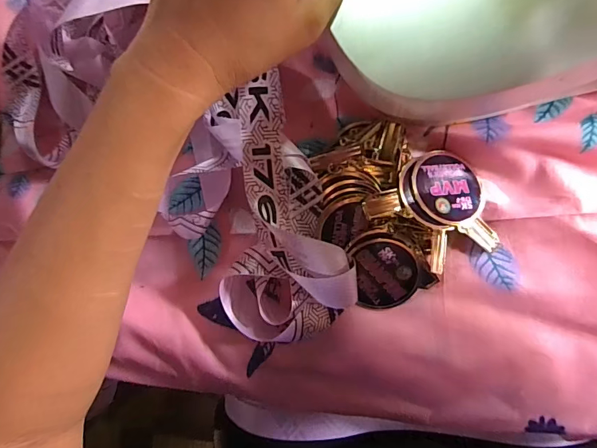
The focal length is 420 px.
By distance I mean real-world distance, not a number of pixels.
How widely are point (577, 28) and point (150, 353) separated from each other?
0.317 meters

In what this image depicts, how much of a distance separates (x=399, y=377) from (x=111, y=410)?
0.901m

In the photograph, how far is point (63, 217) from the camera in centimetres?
19.1

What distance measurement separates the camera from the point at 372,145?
0.935ft

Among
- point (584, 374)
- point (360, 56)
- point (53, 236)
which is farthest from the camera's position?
point (584, 374)

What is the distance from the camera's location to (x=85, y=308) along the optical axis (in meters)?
0.203

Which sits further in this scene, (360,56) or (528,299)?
(528,299)

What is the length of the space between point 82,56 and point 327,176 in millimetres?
188

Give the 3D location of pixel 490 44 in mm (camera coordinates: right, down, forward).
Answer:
(96, -89, 218)

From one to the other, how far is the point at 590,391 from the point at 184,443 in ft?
3.100

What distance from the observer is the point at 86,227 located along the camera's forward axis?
0.624 ft

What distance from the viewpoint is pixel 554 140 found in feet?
0.897

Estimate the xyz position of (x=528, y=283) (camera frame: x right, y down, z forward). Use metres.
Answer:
(0.147, 0.039, 0.276)

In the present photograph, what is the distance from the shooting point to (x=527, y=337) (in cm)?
27.4

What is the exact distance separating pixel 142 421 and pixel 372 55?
1.021m

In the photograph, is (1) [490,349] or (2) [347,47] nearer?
(2) [347,47]

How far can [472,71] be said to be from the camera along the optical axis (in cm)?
22.1

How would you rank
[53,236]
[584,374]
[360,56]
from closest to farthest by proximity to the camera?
[53,236], [360,56], [584,374]

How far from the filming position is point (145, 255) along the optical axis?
295mm

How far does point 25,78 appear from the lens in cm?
31.5

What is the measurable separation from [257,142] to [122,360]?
184 mm

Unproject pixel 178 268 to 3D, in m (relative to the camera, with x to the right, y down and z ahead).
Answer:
(-0.084, 0.032, 0.294)

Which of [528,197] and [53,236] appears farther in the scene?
[528,197]
